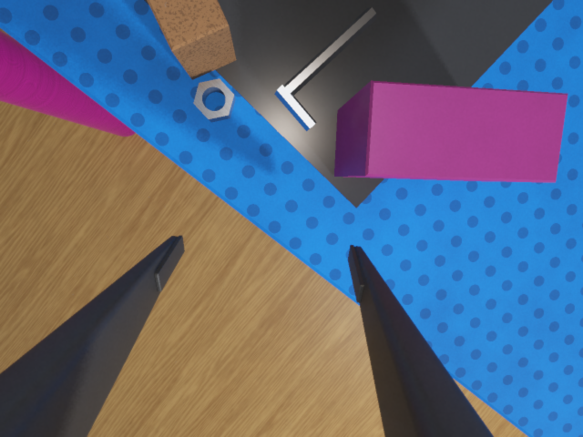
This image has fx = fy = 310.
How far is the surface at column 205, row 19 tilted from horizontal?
0°
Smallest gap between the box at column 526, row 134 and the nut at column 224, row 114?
0.049 m
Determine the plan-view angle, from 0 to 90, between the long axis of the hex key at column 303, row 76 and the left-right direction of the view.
42°
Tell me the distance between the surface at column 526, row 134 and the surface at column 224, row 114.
0.119 m
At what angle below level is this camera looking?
81°
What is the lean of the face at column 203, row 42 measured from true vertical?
1°
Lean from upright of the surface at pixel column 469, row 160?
90°
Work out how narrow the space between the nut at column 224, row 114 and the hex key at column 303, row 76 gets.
0.018 m
